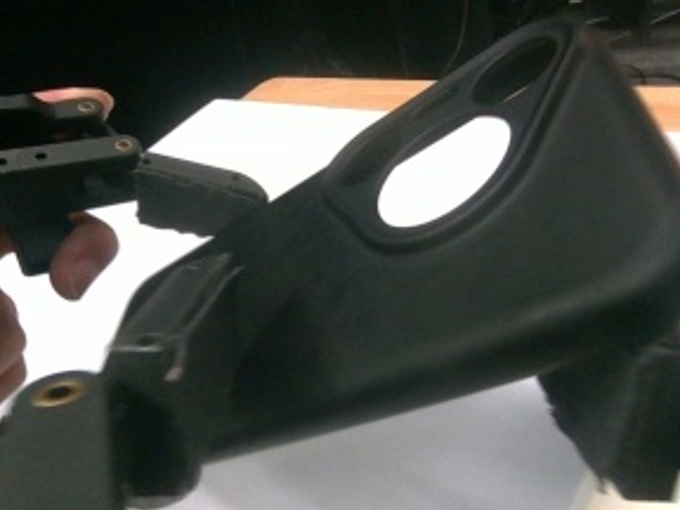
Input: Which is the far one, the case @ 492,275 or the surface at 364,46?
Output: For the case @ 492,275 versus the surface at 364,46, the deeper object is the surface at 364,46.
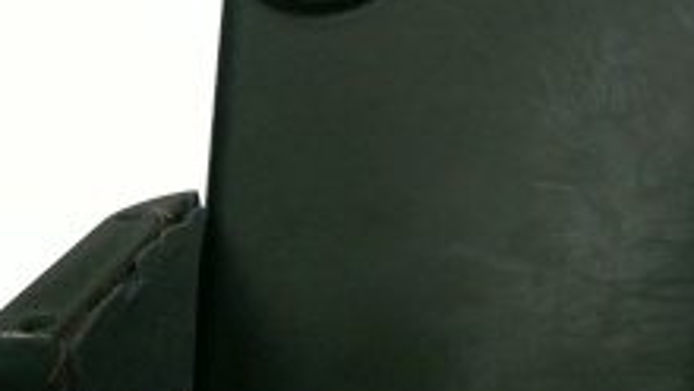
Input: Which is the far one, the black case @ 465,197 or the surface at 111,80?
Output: For the black case @ 465,197 versus the surface at 111,80, the deeper object is the surface at 111,80.
